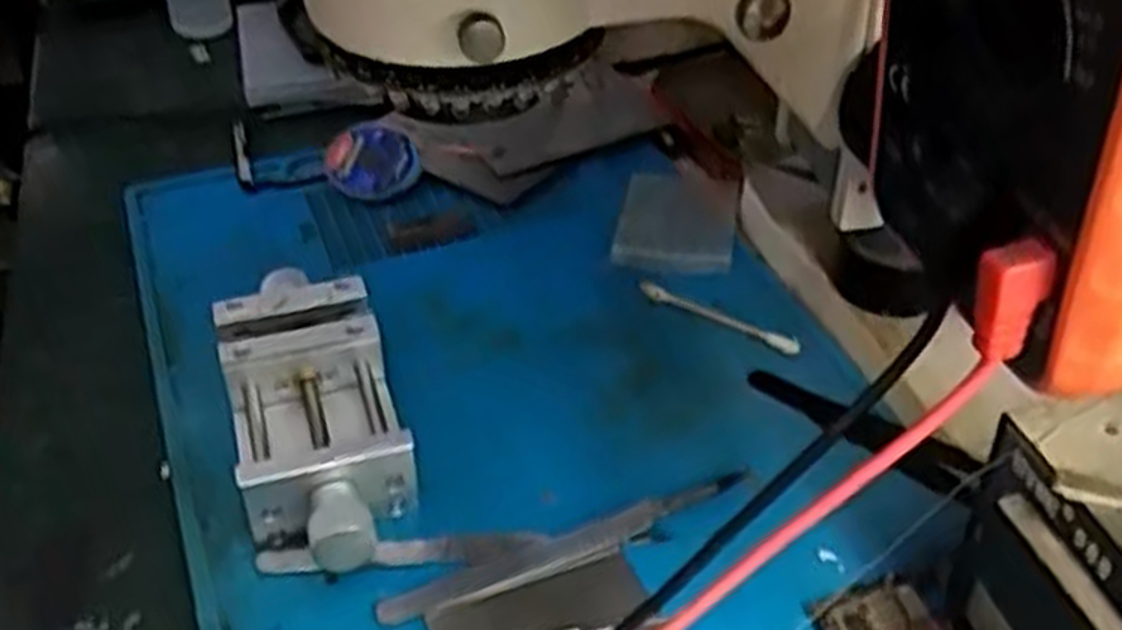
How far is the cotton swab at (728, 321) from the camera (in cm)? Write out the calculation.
Edge pixels: (639, 288), (800, 351)
Real size ≈ 6.9 cm
Size in pixels = √((800 - 639)² + (351 - 288)²) = 173 px
Focal length ≈ 1150 px
Depth = focal length · real size / size in pixels = 1150 · 6.9 / 173 = 45.9 cm
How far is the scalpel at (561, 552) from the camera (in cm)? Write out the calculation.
Edge pixels: (376, 554), (742, 480)
Real size ≈ 12.1 cm
Size in pixels = √((742 - 376)² + (554 - 480)²) = 373 px
Depth = focal length · real size / size in pixels = 1150 · 12.1 / 373 = 37.3 cm
